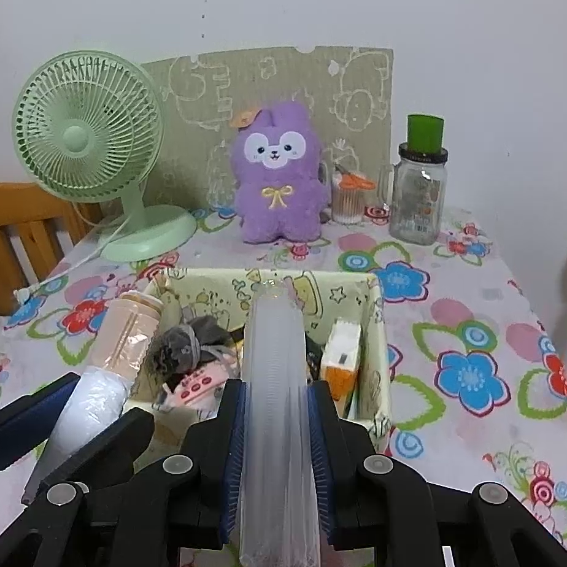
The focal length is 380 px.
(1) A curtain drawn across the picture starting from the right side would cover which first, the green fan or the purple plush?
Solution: The purple plush
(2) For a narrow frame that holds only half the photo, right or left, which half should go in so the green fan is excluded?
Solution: Right
